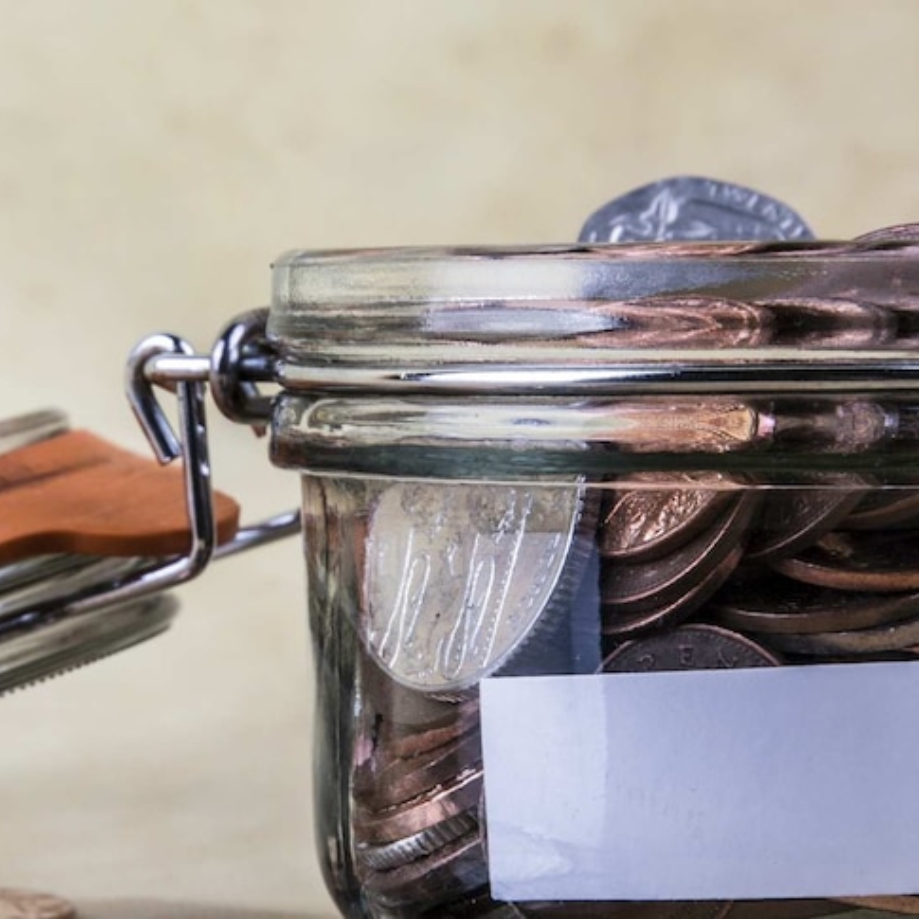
how far away is the metal wire clasp from the camera in this shot
(in centimetres) A rough figure will do.
24

The surface at column 576, row 315 is how far from the camera (centimetres)? A rough figure will do.
20

The surface at column 592, row 307 is how far from the metal wire clasp at column 190, row 434 (centimetres)? A rough figure will do.
5

How far from the camera would you say the surface at column 840, row 664 is (centimetres)? A rough figure will do.
20

Let me know the depth of the surface at column 592, row 307. (in centimetres) A rough figure will do.
20

How far off is the surface at column 556, row 673 from whoever took this picture (centimetres)? A rough figure will do.
21

